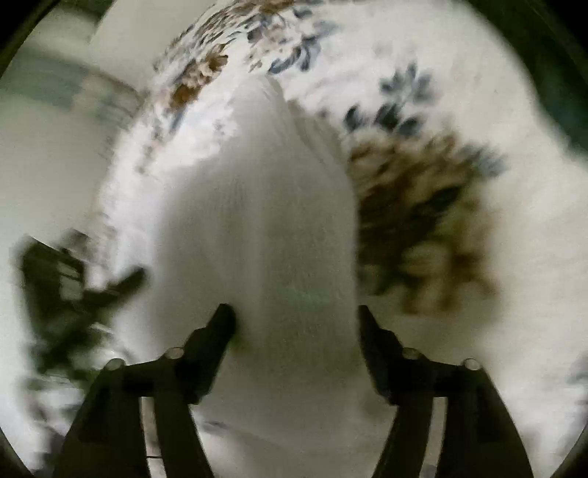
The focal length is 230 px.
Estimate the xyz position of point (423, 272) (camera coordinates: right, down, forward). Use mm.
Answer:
(67, 12, 103)

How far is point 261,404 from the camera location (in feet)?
0.419

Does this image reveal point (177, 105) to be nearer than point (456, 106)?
No

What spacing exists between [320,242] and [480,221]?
94mm

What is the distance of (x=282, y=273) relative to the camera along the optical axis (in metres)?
0.134

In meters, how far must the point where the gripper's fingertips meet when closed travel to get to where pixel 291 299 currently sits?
0.008

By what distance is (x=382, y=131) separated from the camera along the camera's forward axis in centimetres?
11.9

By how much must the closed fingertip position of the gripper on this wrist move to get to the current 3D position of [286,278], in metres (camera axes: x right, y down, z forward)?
(-0.006, -0.019, 0.003)

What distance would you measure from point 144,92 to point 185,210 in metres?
0.445

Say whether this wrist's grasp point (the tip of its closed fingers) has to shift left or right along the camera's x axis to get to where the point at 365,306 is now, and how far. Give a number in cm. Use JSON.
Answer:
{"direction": "right", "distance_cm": 3.7}

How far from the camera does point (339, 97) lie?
13.4 centimetres

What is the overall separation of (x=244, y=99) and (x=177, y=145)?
0.326ft

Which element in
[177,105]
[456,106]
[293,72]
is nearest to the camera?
[456,106]

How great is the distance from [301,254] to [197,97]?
0.802 ft

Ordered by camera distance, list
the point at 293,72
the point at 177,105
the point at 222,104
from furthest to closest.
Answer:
the point at 177,105
the point at 222,104
the point at 293,72

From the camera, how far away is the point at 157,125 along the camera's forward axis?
0.853 ft

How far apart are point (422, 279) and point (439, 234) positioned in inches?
1.00

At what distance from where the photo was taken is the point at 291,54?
0.157 metres

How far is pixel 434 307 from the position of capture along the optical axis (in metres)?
0.098

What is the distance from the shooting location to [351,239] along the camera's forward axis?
0.123 meters

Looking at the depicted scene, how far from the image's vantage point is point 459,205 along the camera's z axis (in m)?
0.096

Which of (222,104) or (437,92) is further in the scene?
(222,104)

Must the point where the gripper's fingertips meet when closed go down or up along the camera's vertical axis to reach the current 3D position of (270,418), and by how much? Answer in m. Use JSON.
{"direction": "down", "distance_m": 0.081}

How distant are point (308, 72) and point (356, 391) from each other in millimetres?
232

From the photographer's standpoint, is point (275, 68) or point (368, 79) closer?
point (368, 79)

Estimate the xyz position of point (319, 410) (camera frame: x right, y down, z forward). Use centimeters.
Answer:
(1.6, 9.7, 11.1)

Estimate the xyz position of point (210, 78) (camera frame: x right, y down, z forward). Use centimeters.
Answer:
(-10.6, -21.6, 21.2)
